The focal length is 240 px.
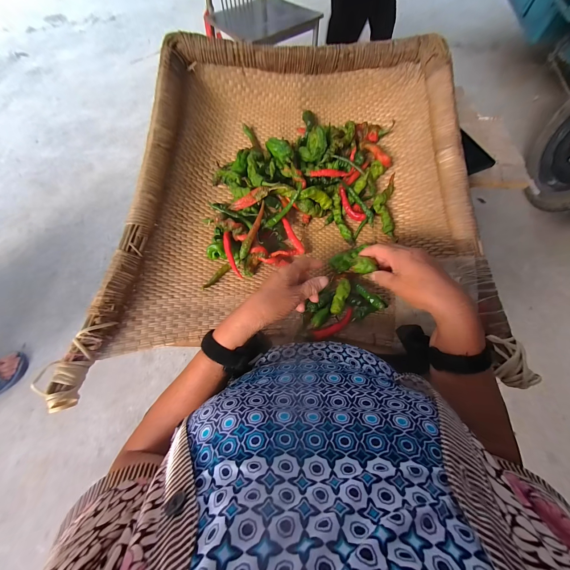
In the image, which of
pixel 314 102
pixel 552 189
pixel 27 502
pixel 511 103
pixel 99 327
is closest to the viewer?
pixel 99 327

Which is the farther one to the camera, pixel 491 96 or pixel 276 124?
pixel 491 96

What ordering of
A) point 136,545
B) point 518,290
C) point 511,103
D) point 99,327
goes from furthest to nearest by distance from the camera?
1. point 511,103
2. point 518,290
3. point 99,327
4. point 136,545

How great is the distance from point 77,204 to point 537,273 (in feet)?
6.246

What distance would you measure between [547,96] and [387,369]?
1.924 meters

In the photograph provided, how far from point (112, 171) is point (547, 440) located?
6.401 feet

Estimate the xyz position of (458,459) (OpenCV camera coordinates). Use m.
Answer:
(0.136, 0.136, 0.188)

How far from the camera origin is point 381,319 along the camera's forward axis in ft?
1.360

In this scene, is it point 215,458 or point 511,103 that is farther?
point 511,103

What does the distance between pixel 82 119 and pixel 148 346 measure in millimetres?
1734

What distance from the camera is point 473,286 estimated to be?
0.402 meters

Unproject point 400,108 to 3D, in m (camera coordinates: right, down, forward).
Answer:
(0.253, -0.388, 0.531)

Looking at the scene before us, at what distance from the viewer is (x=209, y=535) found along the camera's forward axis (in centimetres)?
14.6

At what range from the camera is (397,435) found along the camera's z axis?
0.652 feet

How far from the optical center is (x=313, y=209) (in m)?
0.478

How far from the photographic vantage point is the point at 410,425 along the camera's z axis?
20.6cm

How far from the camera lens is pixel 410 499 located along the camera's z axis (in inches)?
6.38

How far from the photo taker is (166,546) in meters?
0.148

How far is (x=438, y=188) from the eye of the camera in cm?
45.5

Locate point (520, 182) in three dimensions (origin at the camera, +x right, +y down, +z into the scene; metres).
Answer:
(0.526, -0.229, 0.539)

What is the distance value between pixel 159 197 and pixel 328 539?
1.667 feet

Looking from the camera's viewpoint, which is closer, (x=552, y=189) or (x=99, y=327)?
(x=99, y=327)

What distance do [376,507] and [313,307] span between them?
0.845 feet
